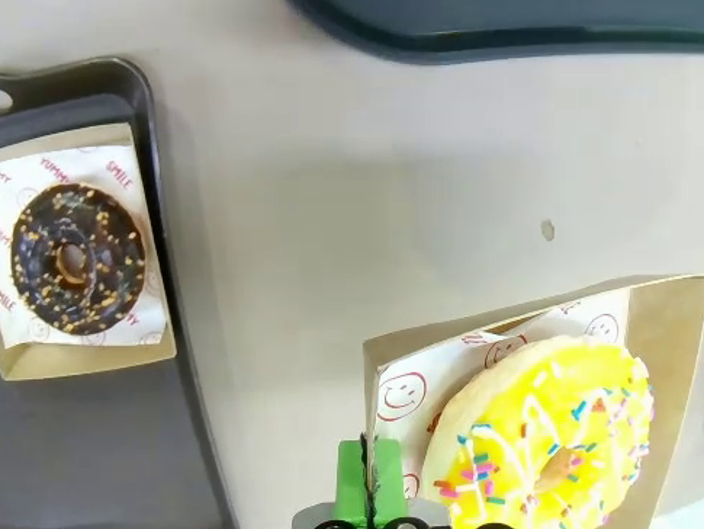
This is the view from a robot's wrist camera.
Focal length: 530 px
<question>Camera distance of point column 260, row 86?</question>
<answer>304 mm</answer>
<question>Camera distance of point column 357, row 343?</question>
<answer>361 mm</answer>
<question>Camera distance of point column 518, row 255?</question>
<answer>358 mm</answer>
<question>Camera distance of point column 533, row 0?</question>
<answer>306 mm</answer>
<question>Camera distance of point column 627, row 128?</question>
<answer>340 mm</answer>
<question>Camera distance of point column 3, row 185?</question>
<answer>278 mm</answer>
